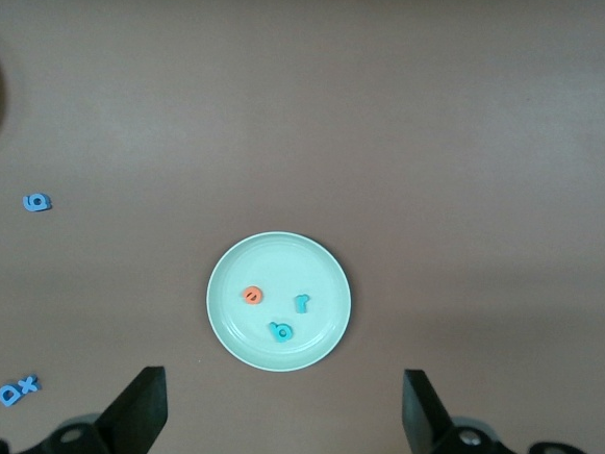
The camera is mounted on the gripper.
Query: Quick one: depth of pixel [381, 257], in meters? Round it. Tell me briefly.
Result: The distance from the camera to pixel [381, 257] is 0.56 m.
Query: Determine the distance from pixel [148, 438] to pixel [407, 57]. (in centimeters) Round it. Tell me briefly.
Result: From pixel [148, 438] to pixel [407, 57] it is 53 cm.
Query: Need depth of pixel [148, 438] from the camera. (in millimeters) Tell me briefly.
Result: Looking through the camera, pixel [148, 438] is about 136 mm away.
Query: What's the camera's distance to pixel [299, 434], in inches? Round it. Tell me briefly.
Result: Pixel [299, 434] lies at roughly 23 in from the camera.
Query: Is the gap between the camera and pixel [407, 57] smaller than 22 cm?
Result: no
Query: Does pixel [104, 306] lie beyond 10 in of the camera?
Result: yes
